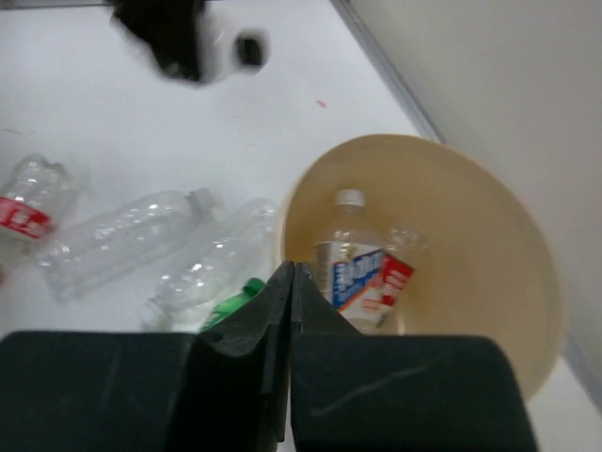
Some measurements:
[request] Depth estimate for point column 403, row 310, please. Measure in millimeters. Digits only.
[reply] 439
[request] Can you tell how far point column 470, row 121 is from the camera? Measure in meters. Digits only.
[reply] 0.641
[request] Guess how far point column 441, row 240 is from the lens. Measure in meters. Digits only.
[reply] 0.398
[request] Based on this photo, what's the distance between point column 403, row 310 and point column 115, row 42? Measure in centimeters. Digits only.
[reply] 63.9
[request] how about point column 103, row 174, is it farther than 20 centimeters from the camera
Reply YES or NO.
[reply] YES
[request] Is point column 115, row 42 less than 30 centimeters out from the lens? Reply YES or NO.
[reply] NO
